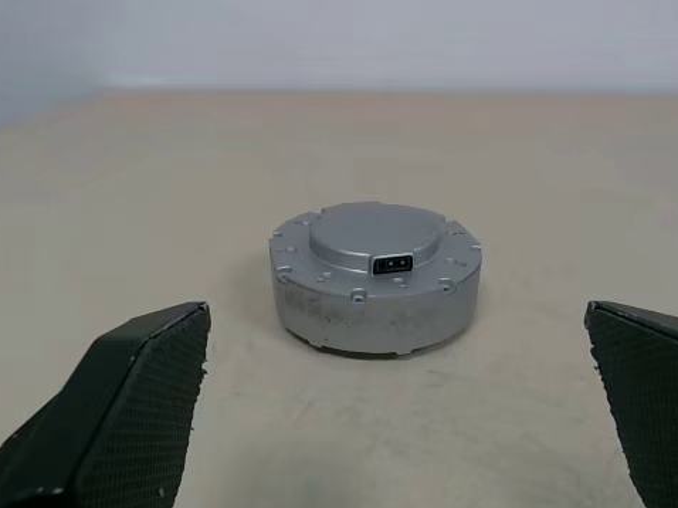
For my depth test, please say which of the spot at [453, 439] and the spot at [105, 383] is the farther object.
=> The spot at [453, 439], I'd say.
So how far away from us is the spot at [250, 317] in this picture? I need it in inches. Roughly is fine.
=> 10 inches, roughly.
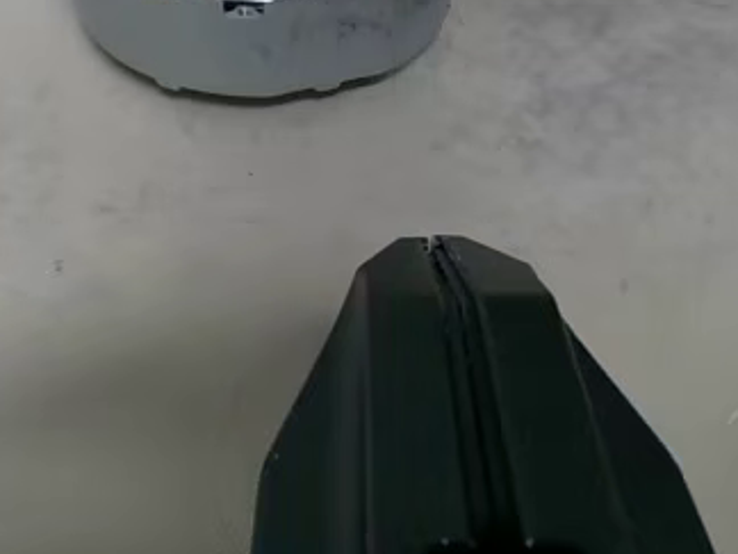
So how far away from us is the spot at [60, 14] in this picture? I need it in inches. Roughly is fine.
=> 8 inches, roughly.
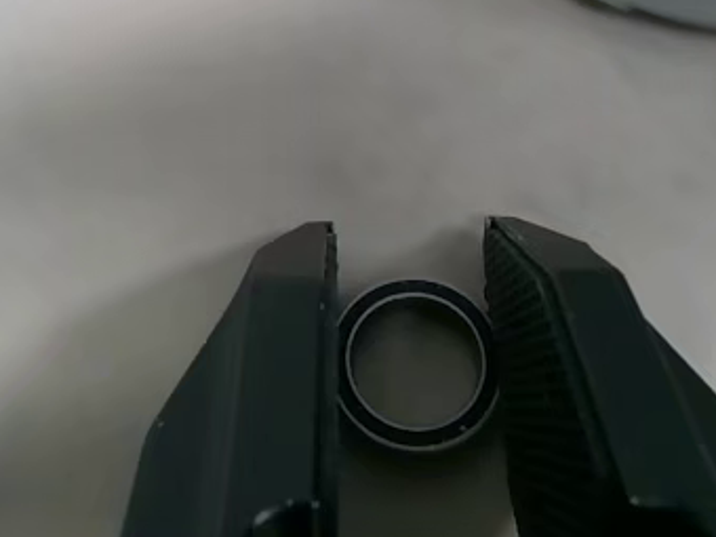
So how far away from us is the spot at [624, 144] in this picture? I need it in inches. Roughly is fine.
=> 4 inches, roughly.
